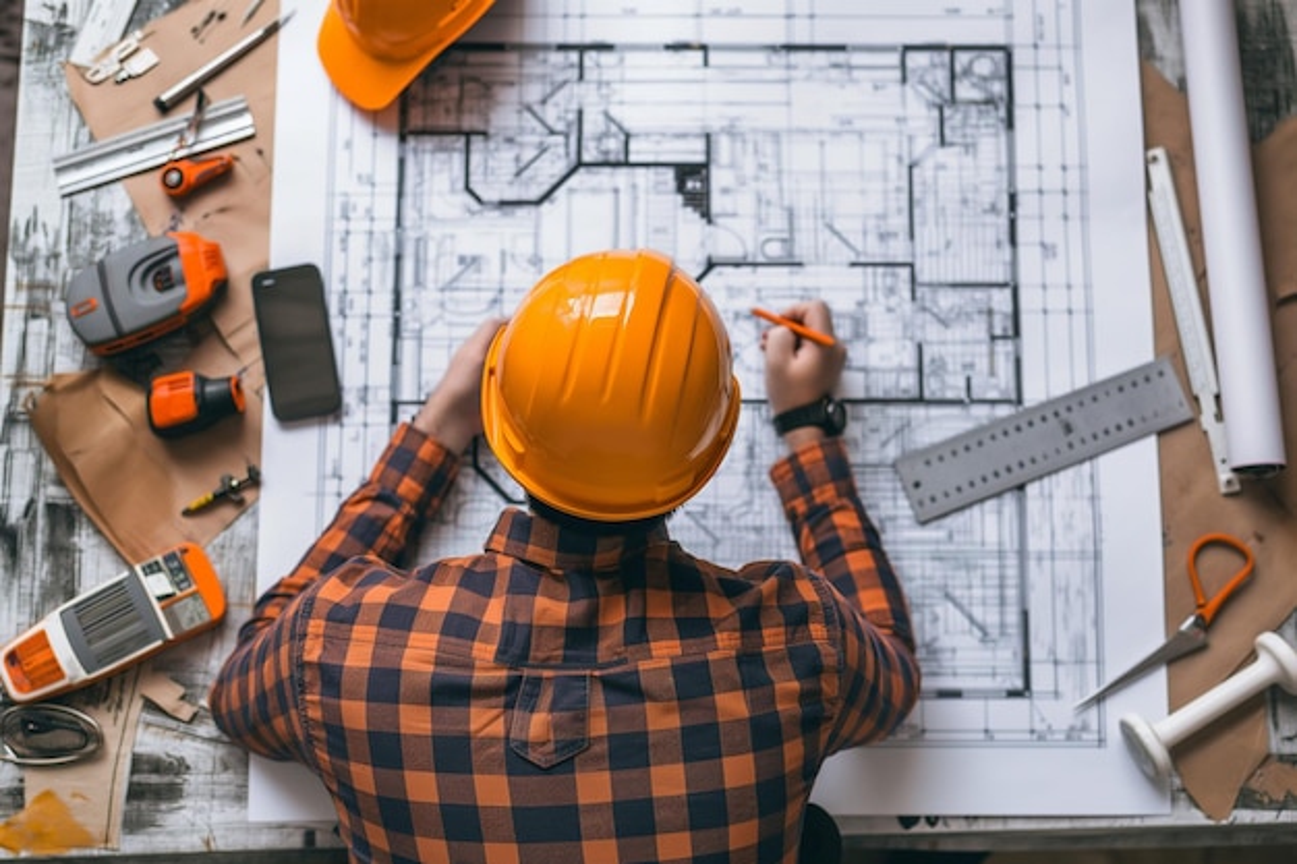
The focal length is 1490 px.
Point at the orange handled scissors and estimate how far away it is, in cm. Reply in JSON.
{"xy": [1192, 622], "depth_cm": 153.7}
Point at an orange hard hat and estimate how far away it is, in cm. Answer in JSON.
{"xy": [612, 388], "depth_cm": 120.2}
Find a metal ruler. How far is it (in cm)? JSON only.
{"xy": [1190, 313], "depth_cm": 157.9}
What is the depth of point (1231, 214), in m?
1.55
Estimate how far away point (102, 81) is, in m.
1.60
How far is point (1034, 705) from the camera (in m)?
1.54
